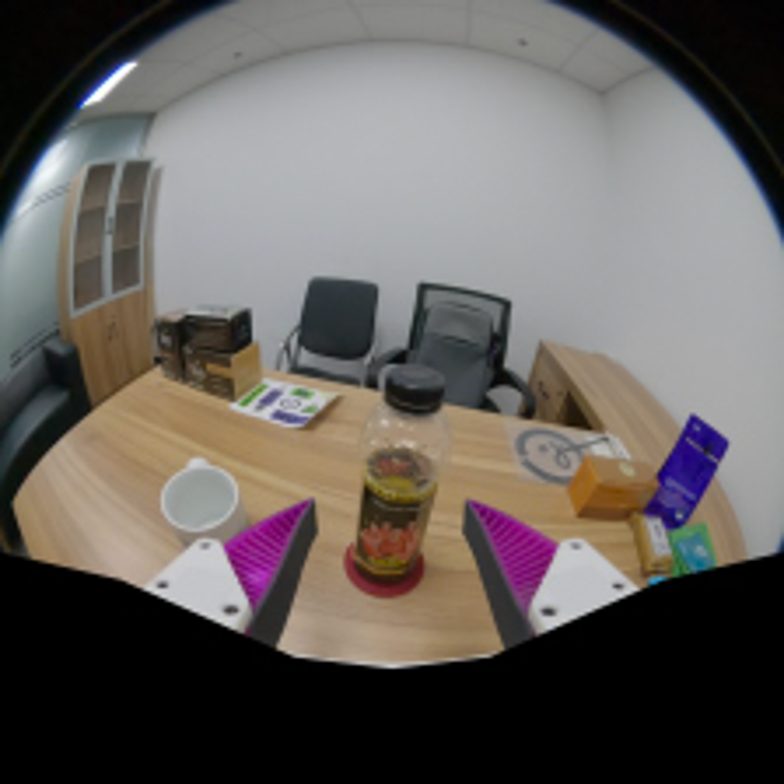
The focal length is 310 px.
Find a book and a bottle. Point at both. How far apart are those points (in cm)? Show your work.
Book: at (285, 404), depth ≈ 56.9 cm
Bottle: at (397, 481), depth ≈ 20.5 cm
Difference across the image ≈ 21.6 cm
Depth difference = 56.9 - 20.5 = 36.4 cm
Total distance = sqrt(difference across the image^2 + depth difference^2) = sqrt(21.6^2 + 36.4^2) = 42.3 cm
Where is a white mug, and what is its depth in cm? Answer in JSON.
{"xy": [201, 502], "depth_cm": 28.3}
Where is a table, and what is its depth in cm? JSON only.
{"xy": [316, 474], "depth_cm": 42.2}
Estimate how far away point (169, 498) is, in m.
0.238
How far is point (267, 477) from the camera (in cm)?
39.8
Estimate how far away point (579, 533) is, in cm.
35.2
